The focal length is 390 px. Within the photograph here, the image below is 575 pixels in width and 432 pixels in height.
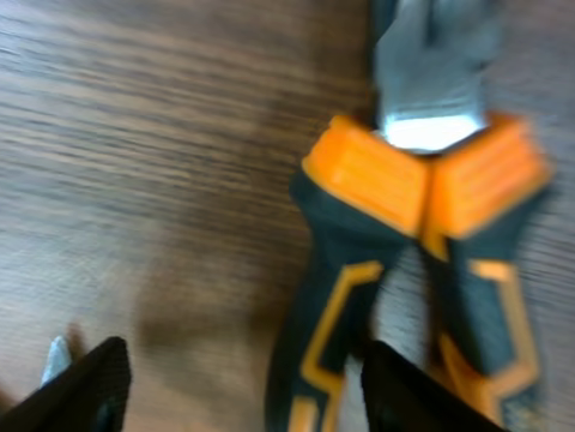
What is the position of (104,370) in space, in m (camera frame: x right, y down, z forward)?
(-0.037, 0.031, 0.075)

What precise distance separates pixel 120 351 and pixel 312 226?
0.05 m

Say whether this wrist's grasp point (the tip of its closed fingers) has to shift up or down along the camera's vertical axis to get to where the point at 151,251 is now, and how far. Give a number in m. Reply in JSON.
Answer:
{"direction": "up", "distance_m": 0.026}

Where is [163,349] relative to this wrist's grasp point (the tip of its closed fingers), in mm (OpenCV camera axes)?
(-22, 0, 3)

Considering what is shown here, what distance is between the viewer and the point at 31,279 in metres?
0.09

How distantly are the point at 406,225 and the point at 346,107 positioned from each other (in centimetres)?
2.6

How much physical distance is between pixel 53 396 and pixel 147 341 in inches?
1.44

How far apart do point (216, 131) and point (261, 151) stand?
0.033ft

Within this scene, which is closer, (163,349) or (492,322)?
(492,322)

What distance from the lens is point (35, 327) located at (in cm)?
9.4

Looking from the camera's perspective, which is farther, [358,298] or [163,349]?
[163,349]

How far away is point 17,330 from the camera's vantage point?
9.4cm

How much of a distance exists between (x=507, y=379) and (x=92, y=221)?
0.09 metres

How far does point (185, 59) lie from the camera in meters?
0.07

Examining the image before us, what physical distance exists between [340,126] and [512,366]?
5.5 centimetres

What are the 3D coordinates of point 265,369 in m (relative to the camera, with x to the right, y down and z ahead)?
(-0.006, 0.040, 0.101)

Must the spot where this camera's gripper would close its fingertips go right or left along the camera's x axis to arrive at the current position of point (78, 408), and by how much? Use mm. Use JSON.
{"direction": "left", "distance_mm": 26}

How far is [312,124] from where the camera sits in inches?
3.04

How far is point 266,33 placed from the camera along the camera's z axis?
0.07 meters

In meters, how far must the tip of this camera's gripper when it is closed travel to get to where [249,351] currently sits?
0.004

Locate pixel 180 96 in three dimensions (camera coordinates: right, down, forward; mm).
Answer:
(-21, -23, 74)

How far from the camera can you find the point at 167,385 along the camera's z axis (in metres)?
0.10

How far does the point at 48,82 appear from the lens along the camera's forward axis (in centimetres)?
7.1

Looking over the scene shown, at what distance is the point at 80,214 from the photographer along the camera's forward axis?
8.2 cm
